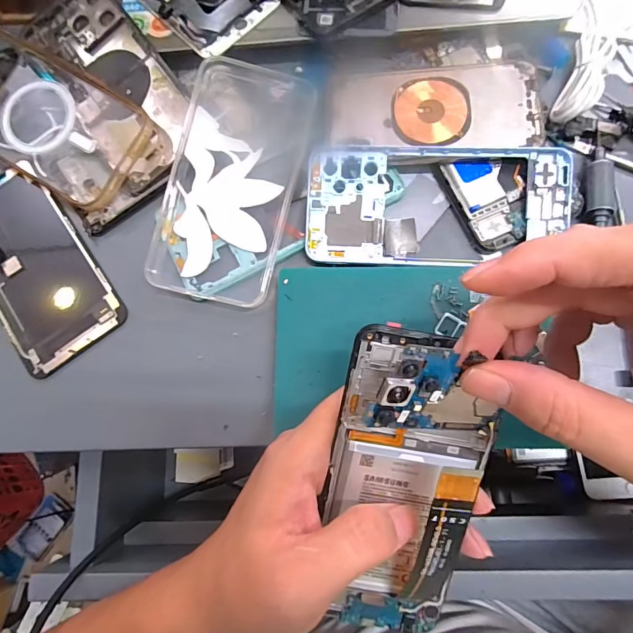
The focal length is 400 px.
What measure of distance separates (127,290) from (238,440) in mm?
127

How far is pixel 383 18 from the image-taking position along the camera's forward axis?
0.28 m

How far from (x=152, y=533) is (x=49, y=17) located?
1.351 feet

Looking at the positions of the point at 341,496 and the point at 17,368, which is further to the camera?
the point at 17,368

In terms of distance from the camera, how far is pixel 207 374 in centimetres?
26.1

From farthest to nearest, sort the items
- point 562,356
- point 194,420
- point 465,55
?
point 465,55 > point 194,420 > point 562,356

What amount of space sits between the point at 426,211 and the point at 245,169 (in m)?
0.13

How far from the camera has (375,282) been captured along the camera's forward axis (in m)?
0.25

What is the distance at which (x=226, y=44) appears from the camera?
0.29 metres

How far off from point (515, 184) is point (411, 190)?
0.218 feet

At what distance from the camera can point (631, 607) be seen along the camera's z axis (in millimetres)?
383

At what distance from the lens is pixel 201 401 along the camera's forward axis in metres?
0.26

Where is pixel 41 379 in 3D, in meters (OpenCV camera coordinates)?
(-0.180, 0.041, 0.263)

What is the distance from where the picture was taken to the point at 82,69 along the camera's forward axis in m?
0.29

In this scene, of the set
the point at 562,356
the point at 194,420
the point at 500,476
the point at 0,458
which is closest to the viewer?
the point at 562,356

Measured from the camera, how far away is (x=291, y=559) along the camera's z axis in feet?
0.54

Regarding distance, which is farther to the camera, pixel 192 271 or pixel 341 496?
pixel 192 271

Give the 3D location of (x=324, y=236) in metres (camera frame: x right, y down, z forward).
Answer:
(0.005, -0.053, 0.267)

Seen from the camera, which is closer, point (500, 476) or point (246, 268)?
point (246, 268)

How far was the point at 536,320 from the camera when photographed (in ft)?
0.48

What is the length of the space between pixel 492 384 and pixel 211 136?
23.5 cm

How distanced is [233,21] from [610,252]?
0.976 feet

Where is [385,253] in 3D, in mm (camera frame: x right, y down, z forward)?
(46, -41, 265)
